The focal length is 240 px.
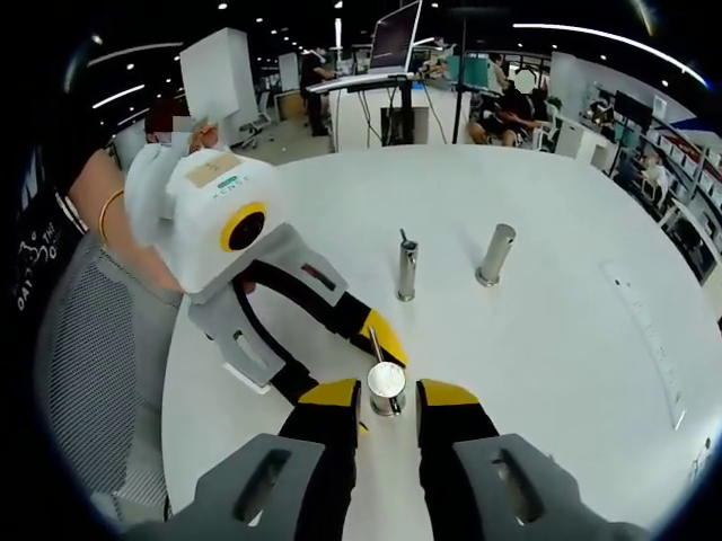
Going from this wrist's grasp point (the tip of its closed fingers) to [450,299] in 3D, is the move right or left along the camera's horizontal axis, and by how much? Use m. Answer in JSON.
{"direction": "right", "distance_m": 0.067}

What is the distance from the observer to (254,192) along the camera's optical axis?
8.5 cm

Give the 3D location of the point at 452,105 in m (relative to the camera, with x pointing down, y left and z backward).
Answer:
(-1.422, -0.645, -1.558)

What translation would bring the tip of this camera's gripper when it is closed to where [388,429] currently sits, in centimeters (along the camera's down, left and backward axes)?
(5.0, -0.5, -2.0)

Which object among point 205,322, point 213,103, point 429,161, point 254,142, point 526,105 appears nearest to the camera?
point 205,322

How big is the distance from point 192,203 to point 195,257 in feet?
0.08

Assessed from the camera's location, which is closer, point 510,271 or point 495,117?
point 510,271

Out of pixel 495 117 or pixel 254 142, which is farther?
pixel 254 142

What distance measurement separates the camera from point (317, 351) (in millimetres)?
190

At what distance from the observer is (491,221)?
0.980ft

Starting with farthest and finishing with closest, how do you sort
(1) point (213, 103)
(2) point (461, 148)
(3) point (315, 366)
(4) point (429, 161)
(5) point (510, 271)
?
(1) point (213, 103), (2) point (461, 148), (4) point (429, 161), (5) point (510, 271), (3) point (315, 366)

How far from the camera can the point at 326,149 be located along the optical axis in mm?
2594

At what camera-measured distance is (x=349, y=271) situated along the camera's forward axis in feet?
0.81

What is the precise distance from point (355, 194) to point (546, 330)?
0.31 metres

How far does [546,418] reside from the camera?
0.432 feet

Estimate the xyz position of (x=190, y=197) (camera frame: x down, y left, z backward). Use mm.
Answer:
(-30, 71, -68)

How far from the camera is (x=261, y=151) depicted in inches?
113.09

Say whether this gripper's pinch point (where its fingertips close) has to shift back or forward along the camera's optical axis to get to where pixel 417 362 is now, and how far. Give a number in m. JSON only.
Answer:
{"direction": "forward", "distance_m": 0.055}

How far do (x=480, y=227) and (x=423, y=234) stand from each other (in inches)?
3.21

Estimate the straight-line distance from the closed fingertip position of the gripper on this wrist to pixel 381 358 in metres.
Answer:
0.03

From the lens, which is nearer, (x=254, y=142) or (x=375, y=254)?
(x=375, y=254)

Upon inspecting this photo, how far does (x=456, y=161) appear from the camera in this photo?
0.44m

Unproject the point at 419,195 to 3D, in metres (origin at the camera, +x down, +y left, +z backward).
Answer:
(-0.120, -0.065, -0.344)

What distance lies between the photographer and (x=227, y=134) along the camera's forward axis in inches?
106.43

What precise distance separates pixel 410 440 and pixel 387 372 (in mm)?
75

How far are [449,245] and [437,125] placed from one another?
1975mm

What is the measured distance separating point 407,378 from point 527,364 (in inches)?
4.23
